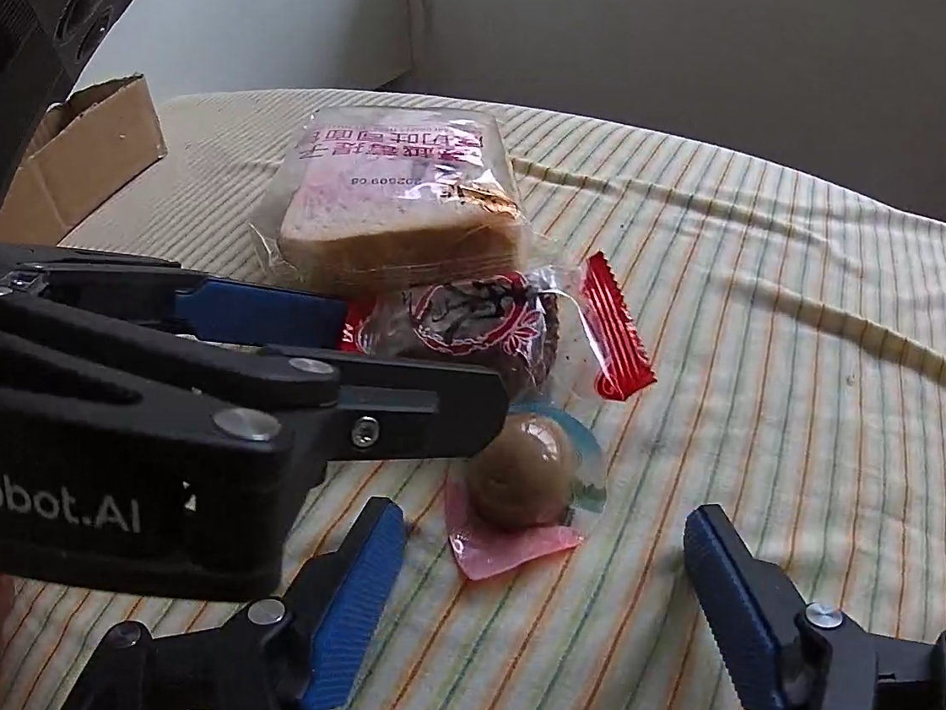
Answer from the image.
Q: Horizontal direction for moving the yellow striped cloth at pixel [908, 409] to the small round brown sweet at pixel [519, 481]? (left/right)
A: Left.
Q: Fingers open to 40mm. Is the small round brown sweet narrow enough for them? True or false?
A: True.
